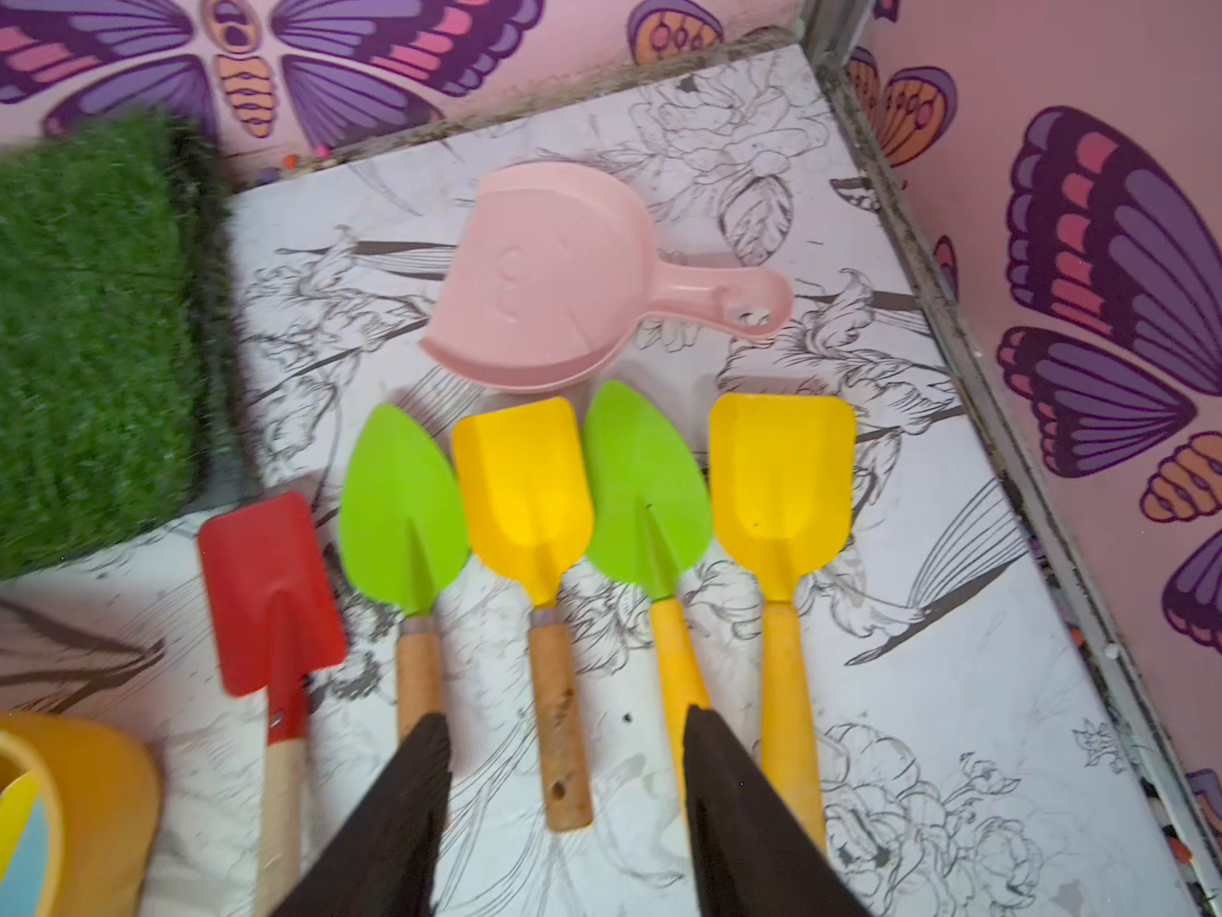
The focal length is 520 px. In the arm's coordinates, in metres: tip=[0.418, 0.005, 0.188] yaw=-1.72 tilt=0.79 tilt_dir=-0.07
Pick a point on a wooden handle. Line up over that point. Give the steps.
Wooden handle: at (558, 714)
Spot straight below the gripper: (598, 674)
Offset right in the picture ≈ -0.018 m
Offset up in the picture ≈ -0.014 m
Picture right, in the arm's axes = (cos(yaw), sin(yaw)) = (cos(-1.72), sin(-1.72)) = (-0.149, -0.989)
Picture up, in the arm's axes = (-sin(yaw), cos(yaw)) = (0.989, -0.149)
Move = offset right × picture right + offset up × picture up = -0.018 × (-0.149, -0.989) + (-0.014) × (0.989, -0.149) = (-0.011, 0.020) m
New position = tip + move = (0.418, 0.005) + (-0.011, 0.020) = (0.407, 0.025) m
Distance to move = √((-0.011)² + 0.020²) = 0.023 m
Lined up to begin with (within 0.02 m)? 0.023 ≥ 0.02, so no
